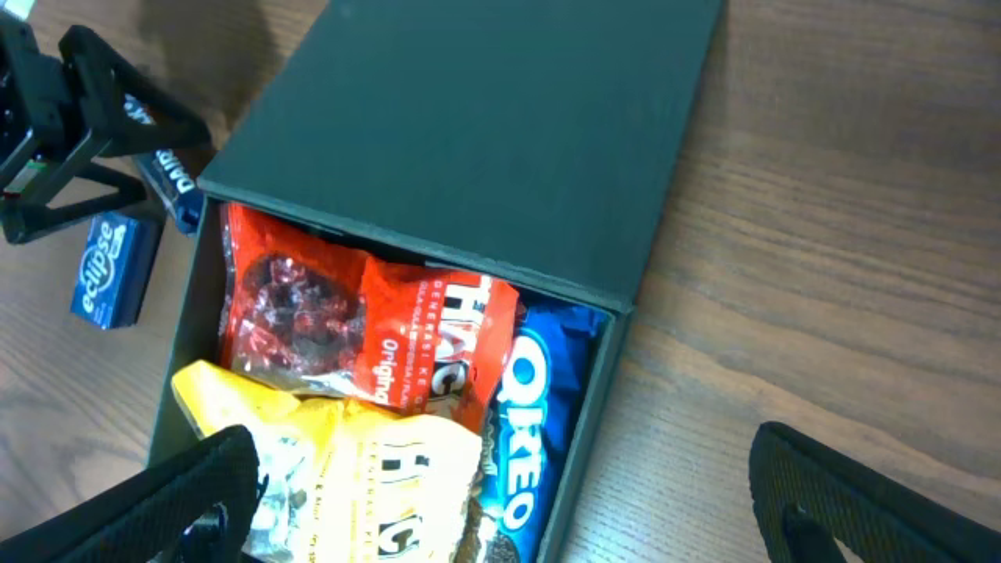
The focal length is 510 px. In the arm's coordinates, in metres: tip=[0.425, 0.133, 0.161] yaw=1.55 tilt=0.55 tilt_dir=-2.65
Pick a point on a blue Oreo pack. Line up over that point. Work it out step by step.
Blue Oreo pack: pixel (537, 401)
Where the gripper would land: (586, 371)
Gap right in the image: about -0.020 m
Gap up in the image: about -0.012 m
Image right, in the arm's axes = (cos(yaw), sin(yaw)) = (cos(1.55), sin(1.55)) = (0.021, 1.000)
Image up, in the arm's axes = (-sin(yaw), cos(yaw)) = (-1.000, 0.021)
Move = gap right * image right + gap up * image up = -0.020 * (0.021, 1.000) + (-0.012) * (-1.000, 0.021) = (0.012, -0.020) m
New position = tip + move = (0.425, 0.133) + (0.012, -0.020) = (0.437, 0.113) m
Distance to move = sqrt(0.012^2 + (-0.020)^2) = 0.023 m
Lined up before moving (within 0.02 m)? 0.023 >= 0.02, so no
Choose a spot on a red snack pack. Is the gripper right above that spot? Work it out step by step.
Red snack pack: pixel (349, 326)
Where the gripper would land: (586, 371)
Gap right in the image: about -0.109 m
Gap up in the image: about 0.019 m
Image right, in the arm's axes = (cos(yaw), sin(yaw)) = (cos(1.55), sin(1.55)) = (0.021, 1.000)
Image up, in the arm's axes = (-sin(yaw), cos(yaw)) = (-1.000, 0.021)
Move = gap right * image right + gap up * image up = -0.109 * (0.021, 1.000) + 0.019 * (-1.000, 0.021) = (-0.021, -0.109) m
New position = tip + move = (0.425, 0.133) + (-0.021, -0.109) = (0.404, 0.024) m
Distance to move = sqrt((-0.021)^2 + (-0.109)^2) = 0.111 m
Lined up (within 0.02 m)? 0.111 >= 0.02, so no
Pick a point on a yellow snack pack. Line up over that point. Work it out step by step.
Yellow snack pack: pixel (369, 469)
Where the gripper would land: (586, 371)
Gap right in the image: about -0.086 m
Gap up in the image: about -0.041 m
Image right, in the arm's axes = (cos(yaw), sin(yaw)) = (cos(1.55), sin(1.55)) = (0.021, 1.000)
Image up, in the arm's axes = (-sin(yaw), cos(yaw)) = (-1.000, 0.021)
Move = gap right * image right + gap up * image up = -0.086 * (0.021, 1.000) + (-0.041) * (-1.000, 0.021) = (0.039, -0.087) m
New position = tip + move = (0.425, 0.133) + (0.039, -0.087) = (0.464, 0.046) m
Distance to move = sqrt(0.039^2 + (-0.087)^2) = 0.095 m
Lined up before moving (within 0.02 m)? 0.095 >= 0.02, so no
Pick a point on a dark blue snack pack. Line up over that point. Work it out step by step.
Dark blue snack pack: pixel (122, 240)
Where the gripper would land: (586, 371)
Gap right in the image: about -0.301 m
Gap up in the image: about 0.071 m
Image right, in the arm's axes = (cos(yaw), sin(yaw)) = (cos(1.55), sin(1.55)) = (0.021, 1.000)
Image up, in the arm's axes = (-sin(yaw), cos(yaw)) = (-1.000, 0.021)
Move = gap right * image right + gap up * image up = -0.301 * (0.021, 1.000) + 0.071 * (-1.000, 0.021) = (-0.077, -0.300) m
New position = tip + move = (0.425, 0.133) + (-0.077, -0.300) = (0.348, -0.167) m
Distance to move = sqrt((-0.077)^2 + (-0.300)^2) = 0.310 m
Lined up before moving (within 0.02 m)? 0.310 >= 0.02, so no
